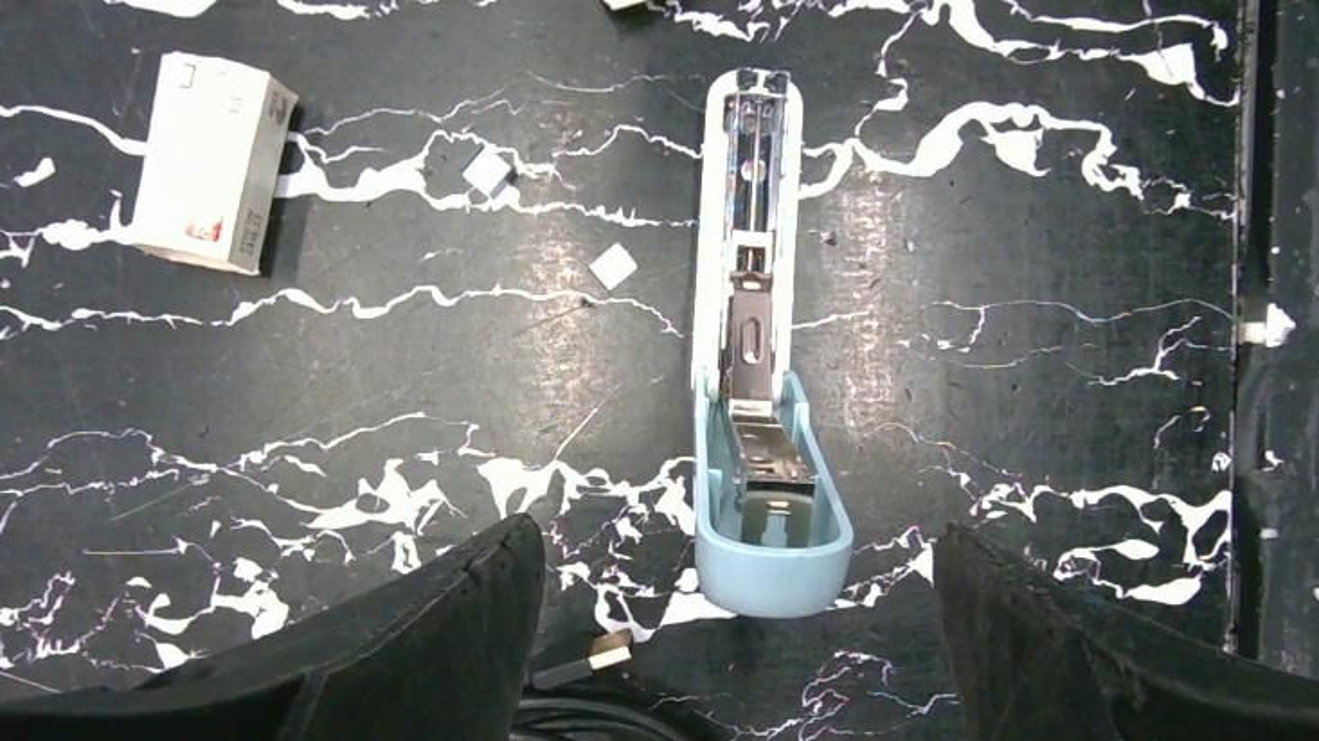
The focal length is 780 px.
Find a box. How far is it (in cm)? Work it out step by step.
Pixel: (213, 135)
Endpoints: (188, 262), (233, 62)
Span in the image = sqrt((233 - 188)^2 + (262 - 62)^2) = 205 px
Actual span ≈ 5.6 cm
Depth = focal length * actual span / span in the image = 780 * 5.6 / 205 = 21.3 cm
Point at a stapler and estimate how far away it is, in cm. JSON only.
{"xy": [756, 324], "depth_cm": 21.0}
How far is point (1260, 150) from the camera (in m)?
0.265
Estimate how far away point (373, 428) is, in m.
0.236
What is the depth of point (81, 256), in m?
0.226
